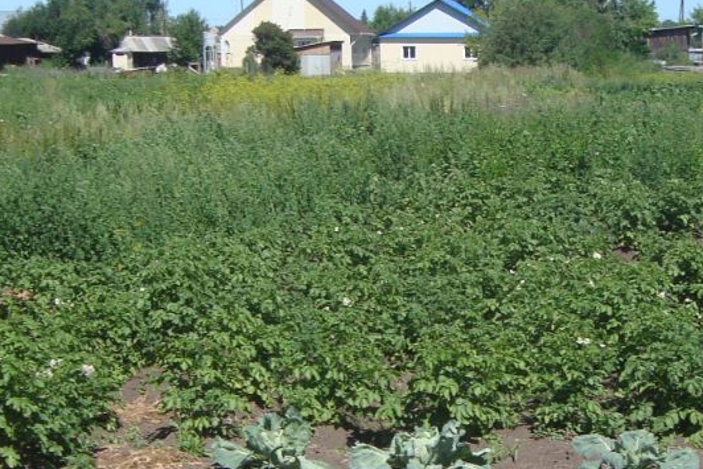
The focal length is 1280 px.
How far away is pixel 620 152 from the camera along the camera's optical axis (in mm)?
15474

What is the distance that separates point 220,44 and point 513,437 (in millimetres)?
66342

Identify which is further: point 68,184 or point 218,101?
point 218,101

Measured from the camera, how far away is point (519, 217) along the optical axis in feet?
41.5

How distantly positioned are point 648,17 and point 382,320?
73.0 m

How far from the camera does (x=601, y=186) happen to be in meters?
13.6

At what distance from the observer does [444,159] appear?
16143 mm

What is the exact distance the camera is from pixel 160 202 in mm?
13328

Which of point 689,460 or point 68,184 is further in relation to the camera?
point 68,184

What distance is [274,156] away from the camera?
51.4 ft

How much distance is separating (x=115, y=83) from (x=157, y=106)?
8971mm

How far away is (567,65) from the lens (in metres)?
41.8

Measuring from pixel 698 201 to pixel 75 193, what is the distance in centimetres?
633

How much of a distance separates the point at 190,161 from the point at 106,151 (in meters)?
1.34

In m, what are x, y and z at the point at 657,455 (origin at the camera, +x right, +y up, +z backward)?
(1.64, -1.18, -6.73)

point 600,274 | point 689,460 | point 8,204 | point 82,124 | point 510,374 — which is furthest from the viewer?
point 82,124

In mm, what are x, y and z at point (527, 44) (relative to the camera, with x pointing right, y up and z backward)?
(6326, 6775, -46123)

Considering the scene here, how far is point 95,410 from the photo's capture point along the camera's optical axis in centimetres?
740

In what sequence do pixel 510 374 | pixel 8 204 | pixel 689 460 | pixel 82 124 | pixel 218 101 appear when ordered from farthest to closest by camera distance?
pixel 218 101, pixel 82 124, pixel 8 204, pixel 510 374, pixel 689 460

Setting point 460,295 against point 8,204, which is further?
point 8,204

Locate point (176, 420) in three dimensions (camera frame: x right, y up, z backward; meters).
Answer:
(-1.09, -1.17, -8.06)

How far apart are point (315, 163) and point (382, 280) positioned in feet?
19.5

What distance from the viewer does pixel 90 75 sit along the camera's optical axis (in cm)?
3970
